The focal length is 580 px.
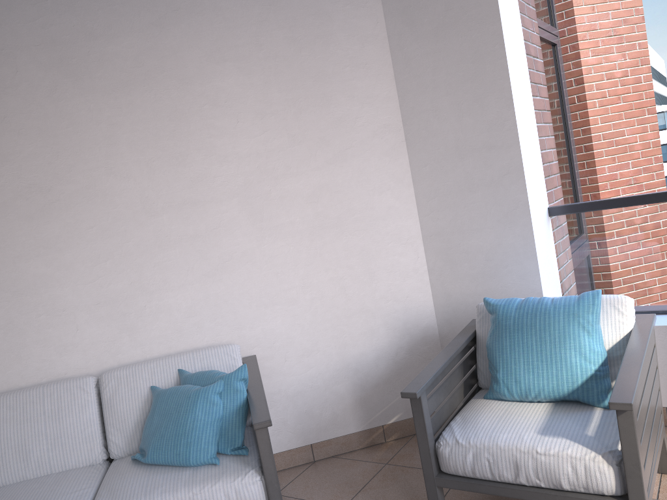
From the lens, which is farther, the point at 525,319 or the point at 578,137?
the point at 578,137

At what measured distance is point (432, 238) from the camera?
3085 millimetres

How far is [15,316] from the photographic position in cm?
276

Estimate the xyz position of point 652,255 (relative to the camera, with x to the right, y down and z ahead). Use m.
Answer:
(1.56, 0.03, 2.83)

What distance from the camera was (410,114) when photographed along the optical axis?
3.03 metres

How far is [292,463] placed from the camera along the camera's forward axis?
3.06 m

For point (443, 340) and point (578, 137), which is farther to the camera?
point (578, 137)

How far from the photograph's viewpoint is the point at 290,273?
3.00m

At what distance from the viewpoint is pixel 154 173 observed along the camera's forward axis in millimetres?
2837

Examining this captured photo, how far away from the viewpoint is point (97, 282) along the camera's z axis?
2.82 m

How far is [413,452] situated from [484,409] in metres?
0.79

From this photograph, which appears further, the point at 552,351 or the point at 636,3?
the point at 636,3

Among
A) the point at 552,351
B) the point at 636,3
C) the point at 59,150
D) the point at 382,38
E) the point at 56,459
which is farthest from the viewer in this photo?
the point at 636,3

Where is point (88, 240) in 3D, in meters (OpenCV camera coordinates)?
(-1.19, -0.05, 2.80)

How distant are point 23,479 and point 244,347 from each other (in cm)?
112

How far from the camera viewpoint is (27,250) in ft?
9.02

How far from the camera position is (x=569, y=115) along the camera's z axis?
16.5ft

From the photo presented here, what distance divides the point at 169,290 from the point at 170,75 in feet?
3.47

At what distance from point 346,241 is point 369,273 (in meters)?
0.21

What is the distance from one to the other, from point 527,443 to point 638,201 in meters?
1.44

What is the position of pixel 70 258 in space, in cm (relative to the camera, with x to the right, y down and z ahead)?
(-127, 4, 279)

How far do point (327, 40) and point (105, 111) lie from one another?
1.15 meters

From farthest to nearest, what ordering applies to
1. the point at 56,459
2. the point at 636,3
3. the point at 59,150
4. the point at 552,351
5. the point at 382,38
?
the point at 636,3, the point at 382,38, the point at 59,150, the point at 56,459, the point at 552,351
